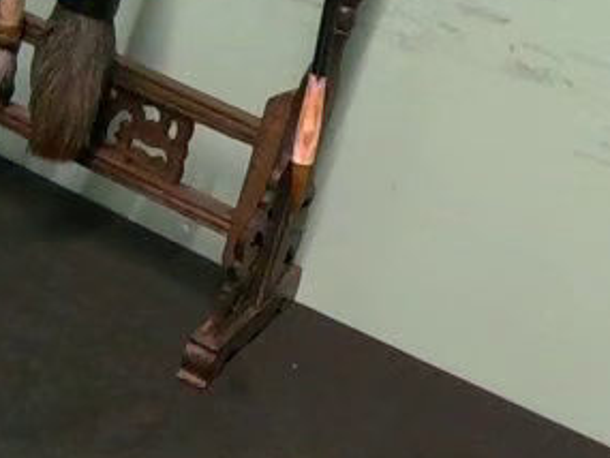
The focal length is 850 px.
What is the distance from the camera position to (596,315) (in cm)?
39.0

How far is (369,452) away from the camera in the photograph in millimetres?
361

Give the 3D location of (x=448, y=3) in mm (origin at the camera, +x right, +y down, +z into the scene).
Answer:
(65, -101, 377)

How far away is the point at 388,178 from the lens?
0.414m

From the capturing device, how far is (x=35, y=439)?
1.058ft

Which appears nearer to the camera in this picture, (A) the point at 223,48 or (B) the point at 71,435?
(B) the point at 71,435

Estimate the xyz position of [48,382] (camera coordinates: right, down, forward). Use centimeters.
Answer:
(-10.1, 6.2, 35.3)

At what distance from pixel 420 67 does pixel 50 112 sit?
16.3cm

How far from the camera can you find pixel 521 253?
39.7 cm

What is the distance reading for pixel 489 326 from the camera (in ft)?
1.358

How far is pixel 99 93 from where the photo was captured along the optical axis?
0.383 metres

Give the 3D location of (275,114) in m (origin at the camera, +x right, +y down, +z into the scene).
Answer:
(-0.011, -0.048, 0.365)

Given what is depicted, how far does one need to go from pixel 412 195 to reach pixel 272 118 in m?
0.085

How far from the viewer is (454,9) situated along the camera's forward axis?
1.236ft

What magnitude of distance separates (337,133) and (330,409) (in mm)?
134

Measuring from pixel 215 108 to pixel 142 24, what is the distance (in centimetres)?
9.2

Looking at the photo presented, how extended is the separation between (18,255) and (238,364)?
0.121 m

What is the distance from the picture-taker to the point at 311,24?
0.409 m

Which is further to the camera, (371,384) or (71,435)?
(371,384)

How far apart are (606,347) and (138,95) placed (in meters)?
0.248
